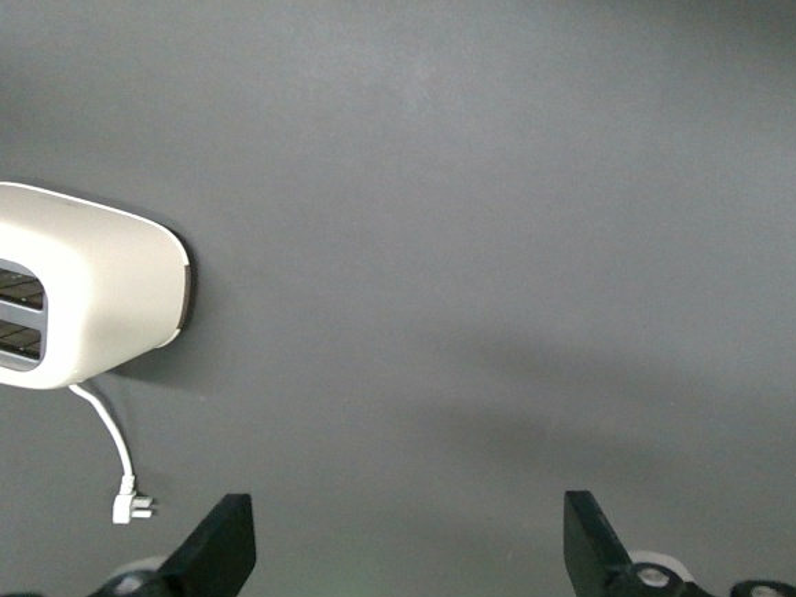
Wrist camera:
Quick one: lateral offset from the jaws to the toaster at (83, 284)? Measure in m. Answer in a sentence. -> Laterally, the toaster at (83, 284) lies away from the gripper tips by 0.267 m left.
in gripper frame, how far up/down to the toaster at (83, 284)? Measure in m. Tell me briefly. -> Move the gripper 0.072 m up.
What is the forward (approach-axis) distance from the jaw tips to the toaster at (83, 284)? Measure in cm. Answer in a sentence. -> In the pointing direction, the distance still to close between the jaws and the toaster at (83, 284) is 24.8 cm.
